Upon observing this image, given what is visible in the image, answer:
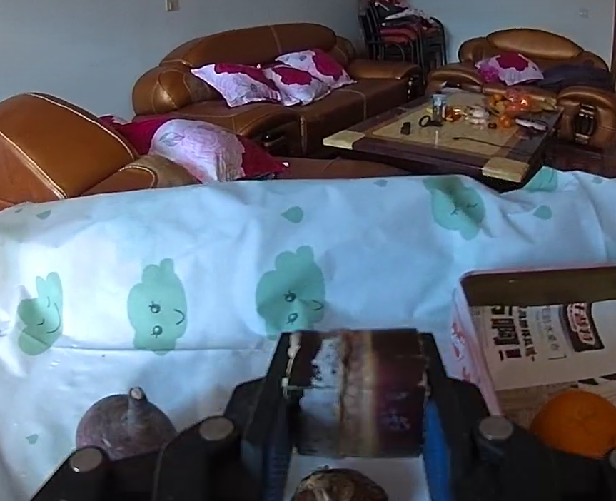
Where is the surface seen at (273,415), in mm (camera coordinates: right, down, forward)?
(-8, 34, 85)

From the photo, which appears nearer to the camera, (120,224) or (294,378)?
(294,378)

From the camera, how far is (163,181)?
1.047 meters

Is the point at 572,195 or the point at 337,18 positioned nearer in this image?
the point at 572,195

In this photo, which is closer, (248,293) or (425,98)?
(248,293)

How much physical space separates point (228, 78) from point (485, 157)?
1496 mm

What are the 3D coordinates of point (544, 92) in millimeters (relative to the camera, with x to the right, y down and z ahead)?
(1737, -1177, 2742)

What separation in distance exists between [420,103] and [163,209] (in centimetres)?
209.0

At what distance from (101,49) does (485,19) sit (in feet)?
11.158

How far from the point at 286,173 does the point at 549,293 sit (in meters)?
1.348

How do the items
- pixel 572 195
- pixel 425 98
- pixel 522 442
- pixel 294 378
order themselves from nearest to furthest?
pixel 522 442, pixel 294 378, pixel 572 195, pixel 425 98

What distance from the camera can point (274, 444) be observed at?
80 millimetres

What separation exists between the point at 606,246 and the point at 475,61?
12.374 ft

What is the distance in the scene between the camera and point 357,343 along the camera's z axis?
0.100m

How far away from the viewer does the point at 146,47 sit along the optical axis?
2.363 metres

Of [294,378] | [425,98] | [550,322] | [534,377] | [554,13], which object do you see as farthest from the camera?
[554,13]

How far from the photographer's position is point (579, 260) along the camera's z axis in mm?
251

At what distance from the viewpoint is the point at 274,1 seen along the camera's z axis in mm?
3105

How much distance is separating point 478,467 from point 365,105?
9.288 feet

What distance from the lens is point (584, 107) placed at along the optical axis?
2.578 metres

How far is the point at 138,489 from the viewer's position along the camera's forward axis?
6.9 centimetres

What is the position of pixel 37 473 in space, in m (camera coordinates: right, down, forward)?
(-0.146, 0.117, 0.175)

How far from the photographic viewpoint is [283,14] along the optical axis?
3.222 m
